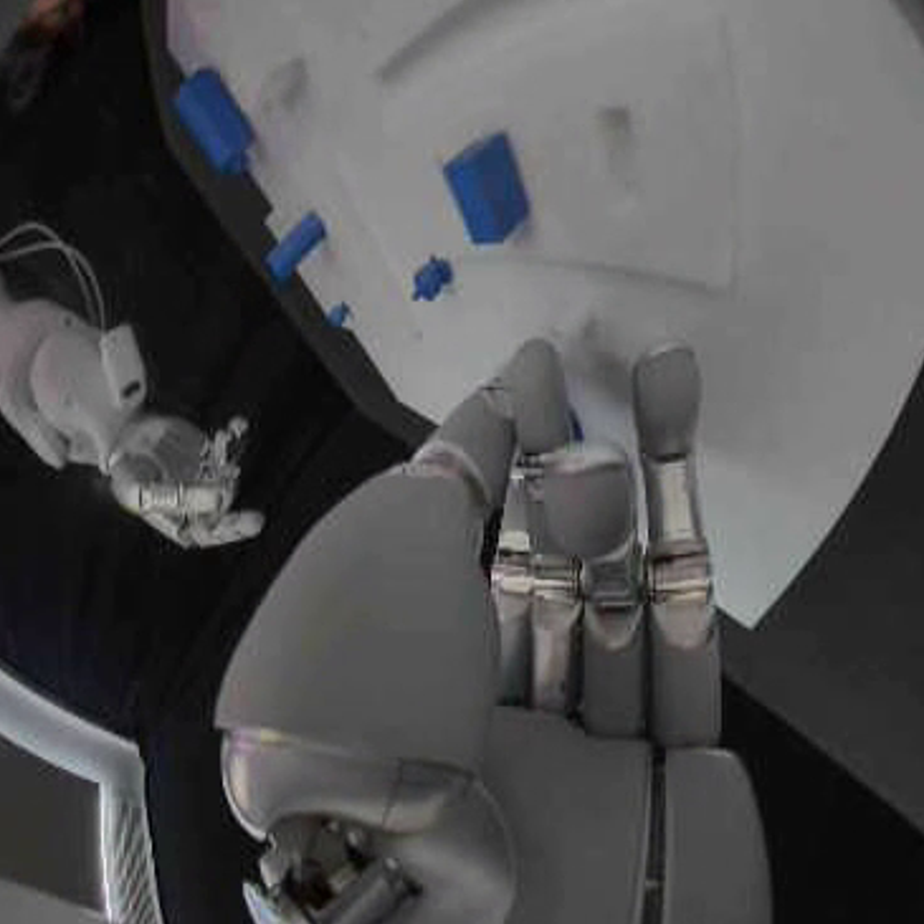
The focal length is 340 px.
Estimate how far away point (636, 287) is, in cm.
8.9
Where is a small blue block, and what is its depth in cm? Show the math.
Position in the image: (487, 186)
Edge pixels: (472, 144), (503, 238)
Span in pixels = sqrt((503 - 472)**2 + (238 - 144)**2) = 99 px
Actual span ~ 2.3 cm
Distance from the camera = focal length * actual span / span in pixels = 340 * 2.3 / 99 = 7.9 cm
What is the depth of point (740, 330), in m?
0.071
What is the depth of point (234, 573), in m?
1.164
